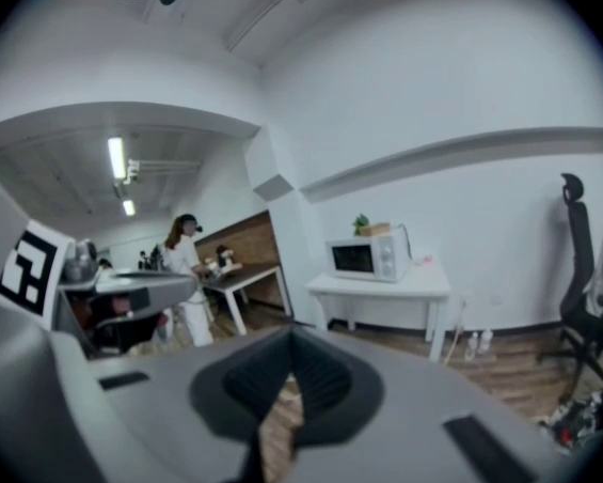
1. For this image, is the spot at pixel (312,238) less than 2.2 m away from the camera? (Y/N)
Y
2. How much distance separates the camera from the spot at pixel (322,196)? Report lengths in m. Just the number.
1.46
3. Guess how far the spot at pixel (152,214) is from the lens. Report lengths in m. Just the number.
4.32
